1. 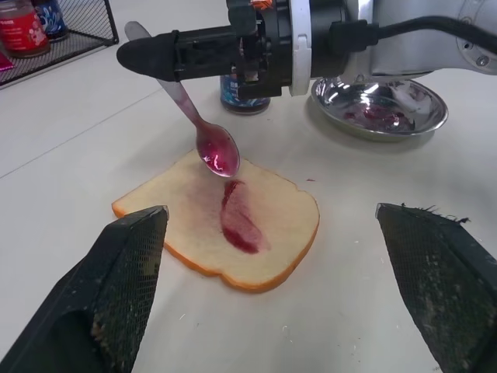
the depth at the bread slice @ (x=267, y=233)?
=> about 0.209 meters
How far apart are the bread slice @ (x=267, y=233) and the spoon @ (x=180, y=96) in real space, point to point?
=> about 0.109 meters
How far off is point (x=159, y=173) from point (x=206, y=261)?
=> about 0.102 meters
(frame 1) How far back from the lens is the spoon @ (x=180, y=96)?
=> about 0.204 meters
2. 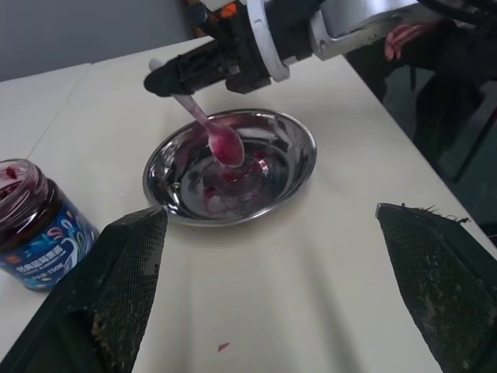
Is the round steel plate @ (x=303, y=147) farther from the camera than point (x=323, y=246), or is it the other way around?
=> the round steel plate @ (x=303, y=147)
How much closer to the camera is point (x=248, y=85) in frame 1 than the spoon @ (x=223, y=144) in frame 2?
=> 0.056 meters
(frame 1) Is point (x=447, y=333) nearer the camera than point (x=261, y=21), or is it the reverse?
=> point (x=447, y=333)
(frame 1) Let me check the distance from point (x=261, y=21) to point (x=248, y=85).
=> about 0.036 meters
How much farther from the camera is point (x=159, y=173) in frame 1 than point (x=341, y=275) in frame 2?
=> 0.081 meters
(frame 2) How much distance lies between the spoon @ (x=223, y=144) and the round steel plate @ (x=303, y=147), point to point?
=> about 0.062 meters
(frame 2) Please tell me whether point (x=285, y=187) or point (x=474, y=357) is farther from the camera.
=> point (x=285, y=187)
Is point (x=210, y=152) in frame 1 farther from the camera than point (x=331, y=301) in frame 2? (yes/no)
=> yes
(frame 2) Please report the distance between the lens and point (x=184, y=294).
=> about 0.189 meters
